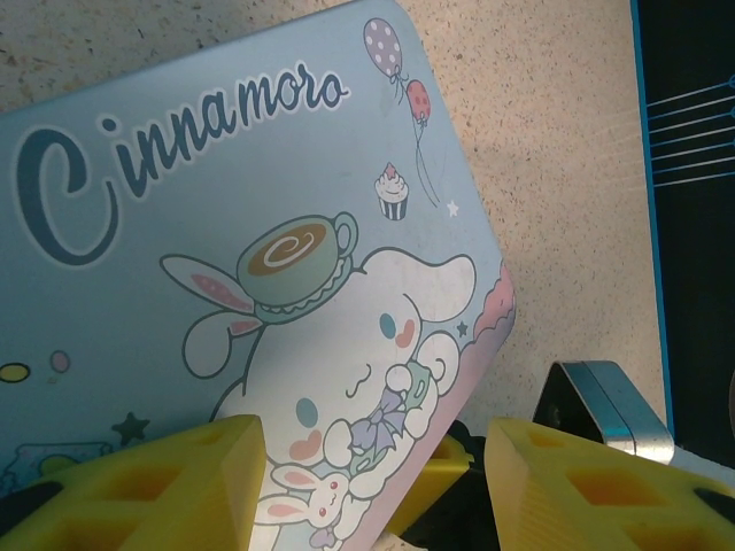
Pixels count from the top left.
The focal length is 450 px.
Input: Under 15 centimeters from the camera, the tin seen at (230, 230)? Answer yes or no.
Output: yes
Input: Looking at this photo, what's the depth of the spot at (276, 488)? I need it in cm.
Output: 10.2 centimeters, roughly.
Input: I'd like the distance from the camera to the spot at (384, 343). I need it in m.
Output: It's 0.126 meters away.
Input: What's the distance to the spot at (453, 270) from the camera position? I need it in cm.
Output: Estimated at 14.7 centimeters.
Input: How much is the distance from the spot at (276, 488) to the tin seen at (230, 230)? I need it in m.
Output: Close to 0.060 meters.
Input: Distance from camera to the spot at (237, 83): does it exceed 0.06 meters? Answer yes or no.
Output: yes
